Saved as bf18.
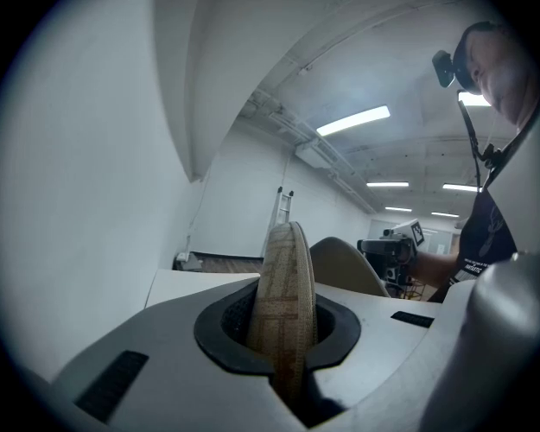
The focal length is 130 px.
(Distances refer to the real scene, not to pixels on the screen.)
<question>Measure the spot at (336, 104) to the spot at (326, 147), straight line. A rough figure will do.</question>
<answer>4 ft</answer>
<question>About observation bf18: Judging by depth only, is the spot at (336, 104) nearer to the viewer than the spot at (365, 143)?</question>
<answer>yes</answer>
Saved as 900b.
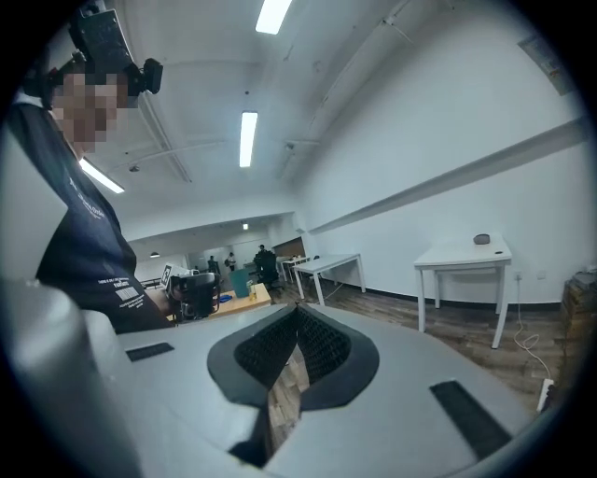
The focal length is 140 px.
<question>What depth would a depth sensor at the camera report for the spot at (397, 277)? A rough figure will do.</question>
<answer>6 ft</answer>
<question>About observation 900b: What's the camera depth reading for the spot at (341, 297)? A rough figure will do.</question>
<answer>9 ft</answer>
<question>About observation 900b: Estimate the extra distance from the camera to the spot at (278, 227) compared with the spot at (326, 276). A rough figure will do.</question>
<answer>7 ft</answer>
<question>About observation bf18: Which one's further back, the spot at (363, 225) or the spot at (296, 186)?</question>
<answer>the spot at (363, 225)</answer>
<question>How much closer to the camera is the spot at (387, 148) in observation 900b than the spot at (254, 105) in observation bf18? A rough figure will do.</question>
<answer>2 ft</answer>
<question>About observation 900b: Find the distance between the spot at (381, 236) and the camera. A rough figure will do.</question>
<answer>7 ft</answer>
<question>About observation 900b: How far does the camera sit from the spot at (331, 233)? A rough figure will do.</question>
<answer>11 ft</answer>
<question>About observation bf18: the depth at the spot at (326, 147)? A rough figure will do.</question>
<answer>9 ft</answer>
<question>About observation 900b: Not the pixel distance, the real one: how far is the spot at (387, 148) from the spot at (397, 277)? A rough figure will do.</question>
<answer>6 ft</answer>
